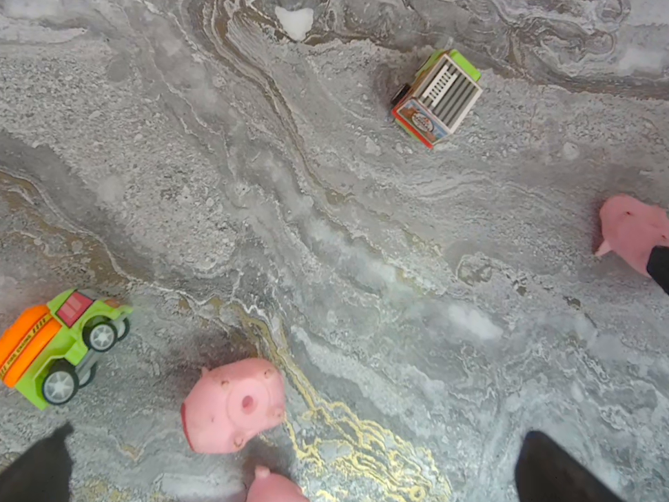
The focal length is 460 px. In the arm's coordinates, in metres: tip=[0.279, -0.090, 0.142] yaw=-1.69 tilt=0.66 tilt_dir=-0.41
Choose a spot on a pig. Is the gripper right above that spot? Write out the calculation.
Pig: at (636, 225)
Going straight down, the gripper lands at: (238, 359)
Error right in the image ≈ 0.215 m
Error up in the image ≈ 0.057 m
Image right, in the arm's axes = (cos(yaw), sin(yaw)) = (cos(-1.69), sin(-1.69)) = (-0.119, -0.993)
Image up, in the arm's axes = (-sin(yaw), cos(yaw)) = (0.993, -0.119)
Move = error right * image right + error up * image up = 0.215 * (-0.119, -0.993) + 0.057 * (0.993, -0.119) = (0.031, -0.220) m
Goal = tip + move = (0.279, -0.090) + (0.031, -0.220) = (0.310, -0.310) m
Length of the move = sqrt(0.031^2 + (-0.220)^2) = 0.222 m
Lined up (within 0.02 m)? 0.222 >= 0.02, so no
